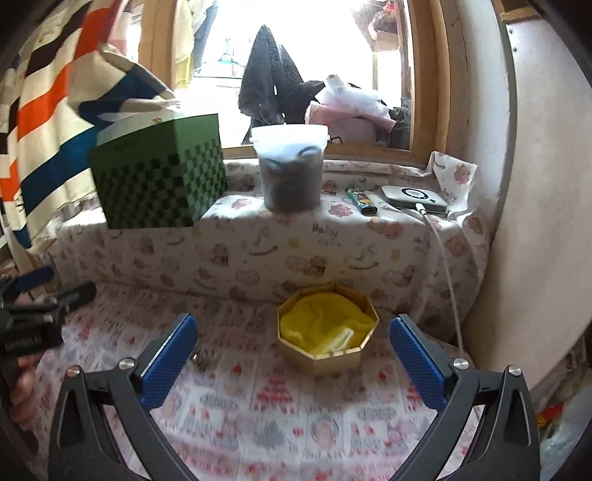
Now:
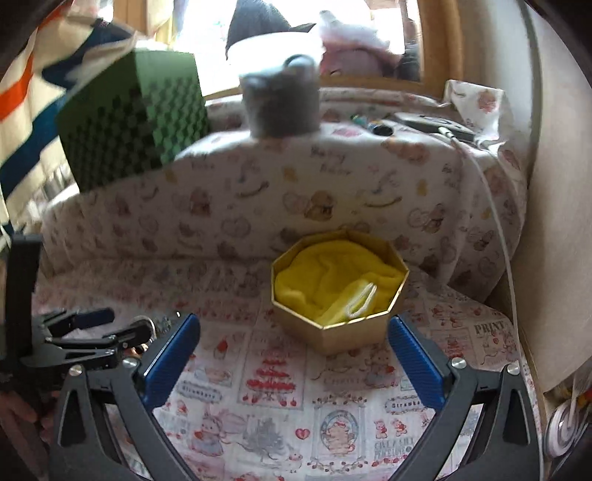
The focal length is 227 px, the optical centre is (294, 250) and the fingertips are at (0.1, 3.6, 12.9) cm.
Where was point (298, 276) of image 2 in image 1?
[297, 320]
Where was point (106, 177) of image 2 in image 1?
[137, 222]
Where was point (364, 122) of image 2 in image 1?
[355, 199]
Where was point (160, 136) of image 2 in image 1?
[192, 199]
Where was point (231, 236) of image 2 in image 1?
[242, 283]
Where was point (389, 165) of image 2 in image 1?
[370, 239]
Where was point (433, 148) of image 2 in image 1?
[407, 225]
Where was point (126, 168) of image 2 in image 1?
[160, 221]
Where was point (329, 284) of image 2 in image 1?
[319, 326]
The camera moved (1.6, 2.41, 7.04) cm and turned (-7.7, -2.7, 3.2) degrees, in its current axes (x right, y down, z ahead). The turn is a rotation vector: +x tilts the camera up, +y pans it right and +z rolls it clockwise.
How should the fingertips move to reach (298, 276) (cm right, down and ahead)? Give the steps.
Same point in image 1: (297, 320)
Lens distortion: too large to triangulate
Estimated depth ≈ 21.5 cm
Right of the camera = (x - centre x) × depth / focal length = (298 - 294) × 21.5 / 227 = 0.4 cm
Down from the camera = (y - centre y) × depth / focal length = (276 - 250) × 21.5 / 227 = 2.5 cm
From the fingertips = (right, down, depth) - fingertips = (0.4, 2.5, 21.5) - (0.1, 3.6, 12.9) = (0.3, -1.1, 8.6) cm
Between the fingers? no
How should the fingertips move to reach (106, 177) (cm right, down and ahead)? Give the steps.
Same point in image 1: (137, 222)
Lens distortion: too large to triangulate
Estimated depth ≈ 18.8 cm
Right of the camera ≈ -22.1 cm
Down from the camera ≈ -8.5 cm
From the fingertips = (right, down, depth) - fingertips = (-22.1, -8.5, 18.8) - (0.1, 3.6, 12.9) = (-22.2, -12.1, 5.9) cm
Between the fingers? no
